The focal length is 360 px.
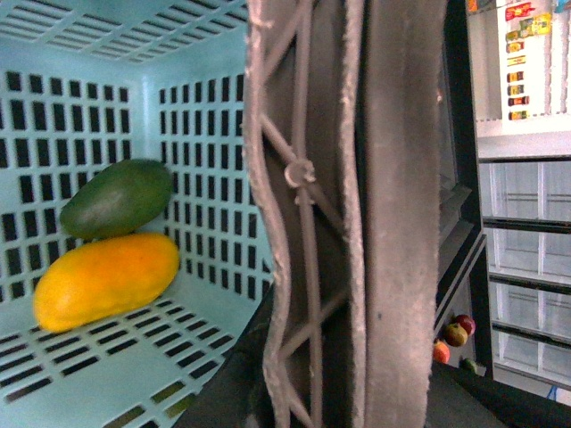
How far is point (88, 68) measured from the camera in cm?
28.1

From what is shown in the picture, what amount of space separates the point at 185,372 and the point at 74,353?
87mm

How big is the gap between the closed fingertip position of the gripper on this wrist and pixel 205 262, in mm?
225

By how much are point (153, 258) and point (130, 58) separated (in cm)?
16.6

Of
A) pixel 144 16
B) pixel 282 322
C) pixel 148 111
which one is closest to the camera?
pixel 282 322

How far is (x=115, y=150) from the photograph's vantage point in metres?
0.310

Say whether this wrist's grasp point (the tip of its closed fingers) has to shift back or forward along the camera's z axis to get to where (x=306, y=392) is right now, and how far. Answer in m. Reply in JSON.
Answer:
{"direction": "back", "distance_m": 0.031}

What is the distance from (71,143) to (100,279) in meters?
0.114

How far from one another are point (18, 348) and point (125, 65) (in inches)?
9.23

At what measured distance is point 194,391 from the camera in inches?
8.77

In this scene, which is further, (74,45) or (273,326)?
(74,45)

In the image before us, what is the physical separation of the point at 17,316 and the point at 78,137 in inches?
5.79

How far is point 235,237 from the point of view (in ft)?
0.962

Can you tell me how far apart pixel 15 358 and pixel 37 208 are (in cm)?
11.0

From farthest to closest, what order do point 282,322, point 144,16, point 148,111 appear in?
1. point 148,111
2. point 144,16
3. point 282,322

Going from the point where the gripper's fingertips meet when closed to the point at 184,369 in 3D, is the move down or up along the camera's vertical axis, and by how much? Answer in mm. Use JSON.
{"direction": "down", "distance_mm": 82}

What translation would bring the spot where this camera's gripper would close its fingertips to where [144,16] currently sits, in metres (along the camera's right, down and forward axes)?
(-0.099, -0.151, 0.125)

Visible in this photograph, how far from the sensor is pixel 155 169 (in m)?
0.303

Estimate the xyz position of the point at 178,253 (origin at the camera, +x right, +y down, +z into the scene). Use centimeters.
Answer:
(-9.7, 3.2, 32.5)

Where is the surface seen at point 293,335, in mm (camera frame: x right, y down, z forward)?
(2, 24, 72)

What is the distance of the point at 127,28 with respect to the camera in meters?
0.238

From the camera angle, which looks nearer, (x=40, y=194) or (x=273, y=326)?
(x=273, y=326)

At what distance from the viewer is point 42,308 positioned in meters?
0.255

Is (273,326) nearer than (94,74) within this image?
Yes

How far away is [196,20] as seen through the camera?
23.1 centimetres

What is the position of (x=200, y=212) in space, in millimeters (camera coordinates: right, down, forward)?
(-73, -5, 306)

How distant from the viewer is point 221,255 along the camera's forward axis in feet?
0.991
